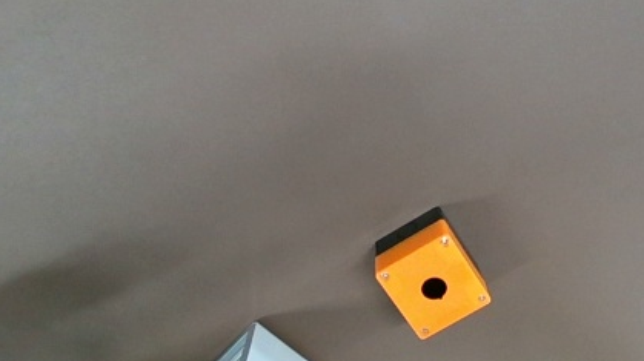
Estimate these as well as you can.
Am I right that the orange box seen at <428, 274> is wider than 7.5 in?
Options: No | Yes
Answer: No
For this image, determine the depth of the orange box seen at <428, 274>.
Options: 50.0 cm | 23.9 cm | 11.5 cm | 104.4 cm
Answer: 50.0 cm
